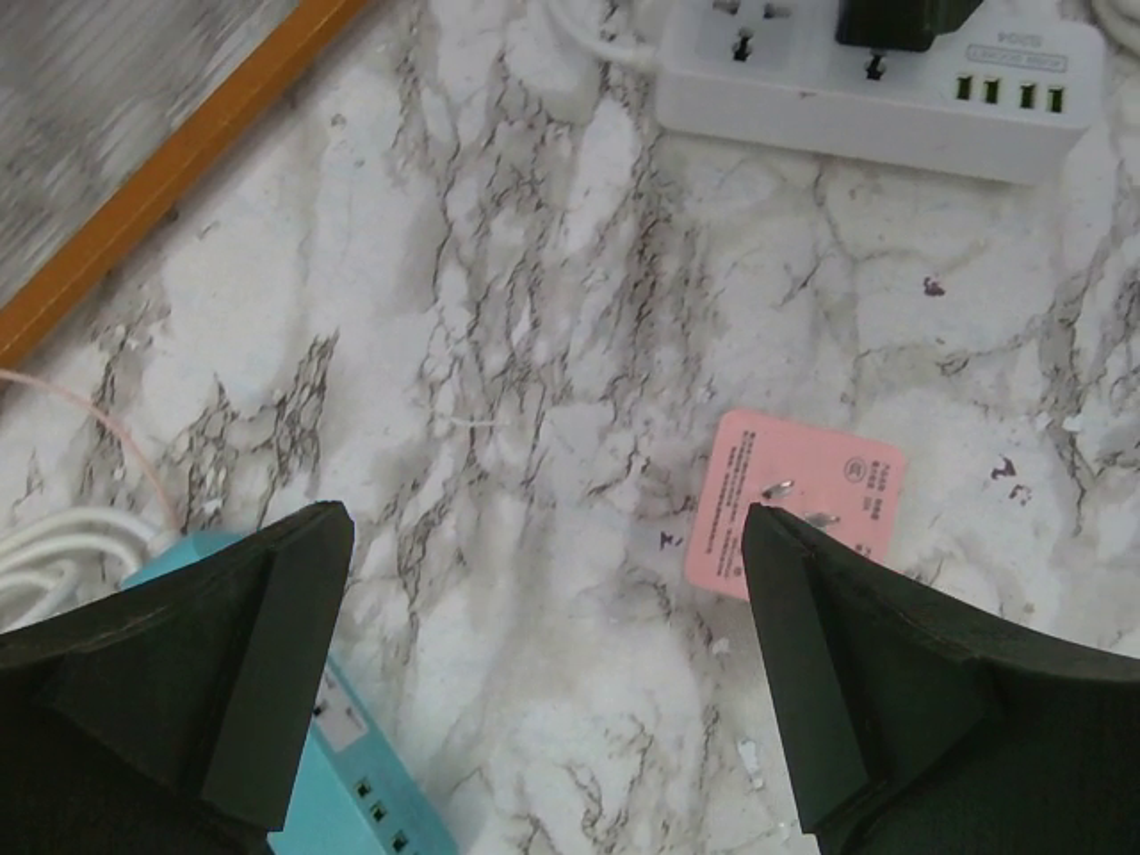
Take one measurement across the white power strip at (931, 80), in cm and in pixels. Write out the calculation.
Physical span ≈ 16.0 cm
Edges: (663, 40), (1100, 106)
Apparent span = √((1100 - 663)² + (106 - 40)²) = 442 px
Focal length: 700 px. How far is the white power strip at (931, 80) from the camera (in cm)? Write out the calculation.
Depth = focal length · physical span / apparent span = 700 · 16.0 / 442 = 25.3 cm
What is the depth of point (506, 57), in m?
0.323
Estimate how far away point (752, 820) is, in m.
0.265
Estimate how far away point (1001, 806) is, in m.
0.064
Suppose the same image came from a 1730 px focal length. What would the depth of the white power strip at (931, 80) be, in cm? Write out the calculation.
Depth = focal length · physical span / apparent span = 1730 · 16.0 / 442 = 62.6 cm
